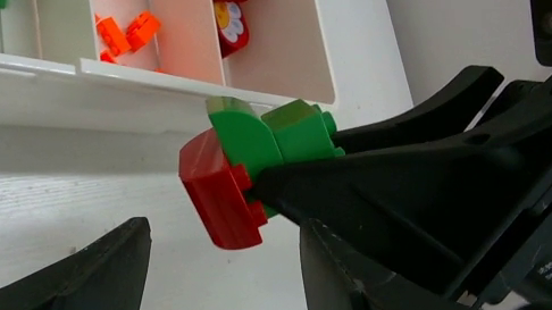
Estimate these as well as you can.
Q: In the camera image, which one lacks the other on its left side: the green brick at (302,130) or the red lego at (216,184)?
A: The red lego.
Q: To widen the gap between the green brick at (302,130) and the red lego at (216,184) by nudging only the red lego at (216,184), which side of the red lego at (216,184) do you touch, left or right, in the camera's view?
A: Right.
